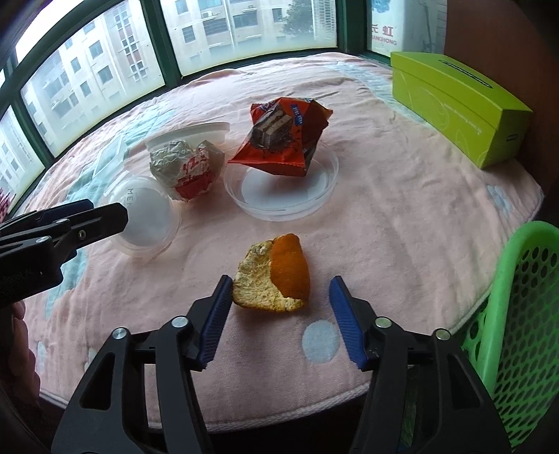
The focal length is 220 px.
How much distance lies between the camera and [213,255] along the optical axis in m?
0.148

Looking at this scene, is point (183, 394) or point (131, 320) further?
point (131, 320)

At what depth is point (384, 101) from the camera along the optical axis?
0.901ft

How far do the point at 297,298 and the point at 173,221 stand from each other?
0.124 m

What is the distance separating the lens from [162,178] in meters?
0.147

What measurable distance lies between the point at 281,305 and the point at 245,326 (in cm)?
2.8

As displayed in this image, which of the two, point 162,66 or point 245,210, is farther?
point 162,66

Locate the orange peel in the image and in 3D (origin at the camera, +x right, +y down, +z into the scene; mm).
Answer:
[274,274], at (-3, 25, 110)

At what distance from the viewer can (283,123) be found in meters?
0.167

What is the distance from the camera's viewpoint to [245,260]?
126mm

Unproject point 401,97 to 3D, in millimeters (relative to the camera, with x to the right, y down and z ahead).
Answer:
(196, -208, 265)

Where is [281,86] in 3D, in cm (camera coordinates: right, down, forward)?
(0.0, -26.3, 34.5)

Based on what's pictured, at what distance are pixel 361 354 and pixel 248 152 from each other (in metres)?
0.159

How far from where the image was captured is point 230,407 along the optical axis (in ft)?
0.283

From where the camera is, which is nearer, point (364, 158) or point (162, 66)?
point (364, 158)

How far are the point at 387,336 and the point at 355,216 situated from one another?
101 mm

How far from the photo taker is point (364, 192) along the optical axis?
0.539 ft

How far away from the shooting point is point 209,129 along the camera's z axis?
0.175m
